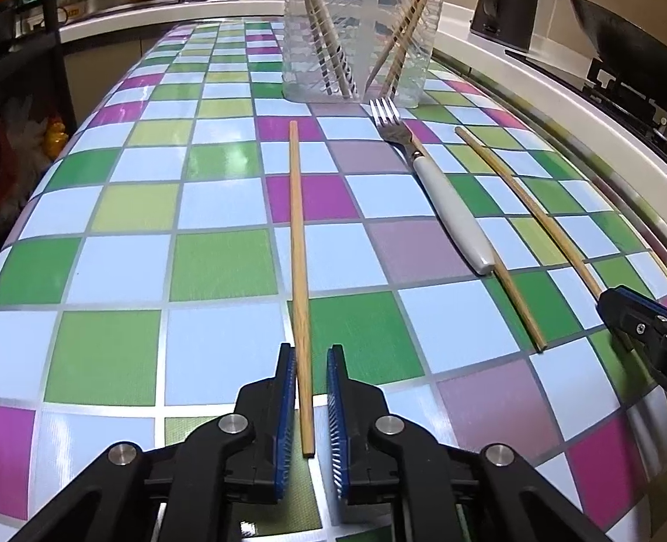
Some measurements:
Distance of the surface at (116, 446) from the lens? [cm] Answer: The surface at (116, 446) sits about 6.3 cm away.
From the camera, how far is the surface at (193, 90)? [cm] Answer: 30.9 cm.
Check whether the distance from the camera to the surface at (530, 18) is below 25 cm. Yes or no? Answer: no
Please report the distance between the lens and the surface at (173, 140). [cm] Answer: 23.4 cm.
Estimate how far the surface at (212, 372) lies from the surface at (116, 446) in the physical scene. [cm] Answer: It comes to 5.9 cm.
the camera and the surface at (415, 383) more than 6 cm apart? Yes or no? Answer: yes
